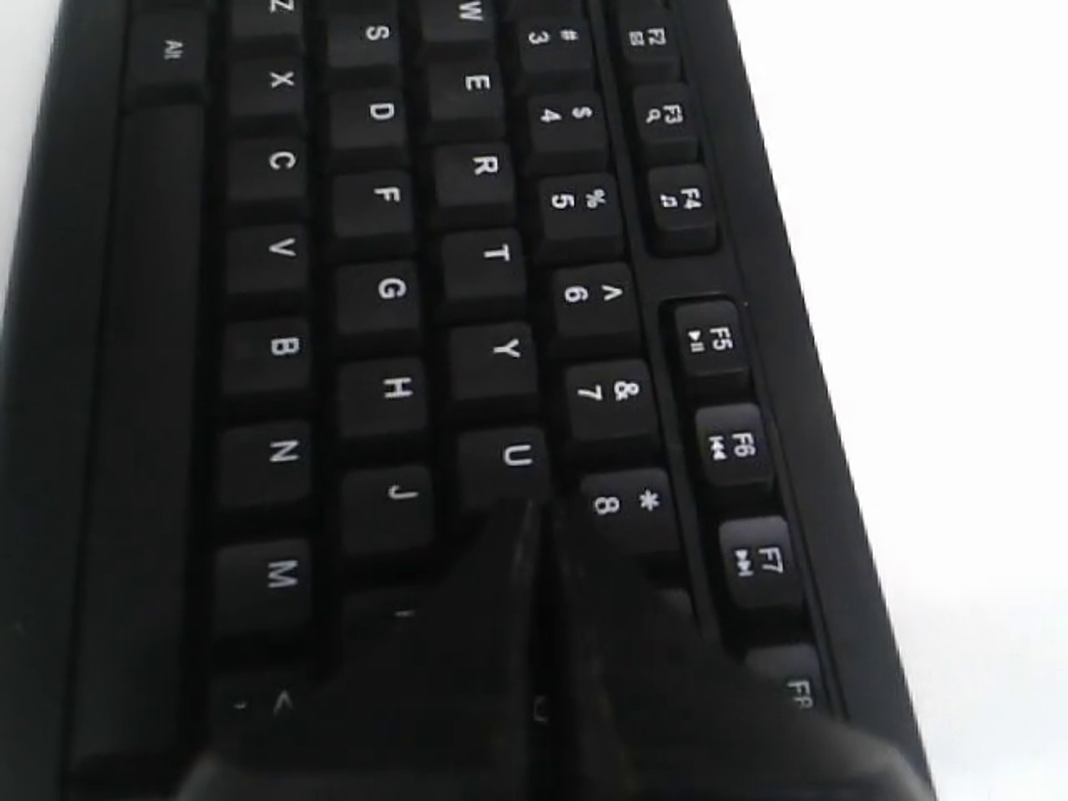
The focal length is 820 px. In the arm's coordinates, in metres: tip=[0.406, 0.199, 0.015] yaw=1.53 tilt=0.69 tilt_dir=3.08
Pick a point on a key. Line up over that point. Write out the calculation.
Key: at (387, 501)
Spot straight below the gripper: (542, 599)
Gap right in the picture ≈ -0.025 m
Gap up in the picture ≈ 0.014 m
Picture right, in the arm's axes = (cos(yaw), sin(yaw)) = (cos(1.53), sin(1.53)) = (0.041, 0.999)
Picture up, in the arm's axes = (-sin(yaw), cos(yaw)) = (-0.999, 0.041)
Move = gap right · picture right + gap up · picture up = -0.025 · (0.041, 0.999) + 0.014 · (-0.999, 0.041) = (-0.015, -0.024) m
Goal = tip + move = (0.406, 0.199) + (-0.015, -0.024) = (0.391, 0.175) m
Distance to move = √((-0.015)² + (-0.024)²) = 0.028 m
Lined up already (within 0.02 m)? 0.028 ≥ 0.02, so no
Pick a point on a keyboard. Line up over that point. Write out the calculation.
Keyboard: at (376, 271)
Spot straight below the gripper: (542, 599)
Gap right in the picture ≈ -0.029 m
Gap up in the picture ≈ 0.056 m
Picture right, in the arm's axes = (cos(yaw), sin(yaw)) = (cos(1.53), sin(1.53)) = (0.041, 0.999)
Picture up, in the arm's axes = (-sin(yaw), cos(yaw)) = (-0.999, 0.041)
Move = gap right · picture right + gap up · picture up = -0.029 · (0.041, 0.999) + 0.056 · (-0.999, 0.041) = (-0.057, -0.027) m
Goal = tip + move = (0.406, 0.199) + (-0.057, -0.027) = (0.349, 0.172) m
Distance to move = √((-0.057)² + (-0.027)²) = 0.063 m
Lined up already (within 0.02 m)? 0.063 ≥ 0.02, so no
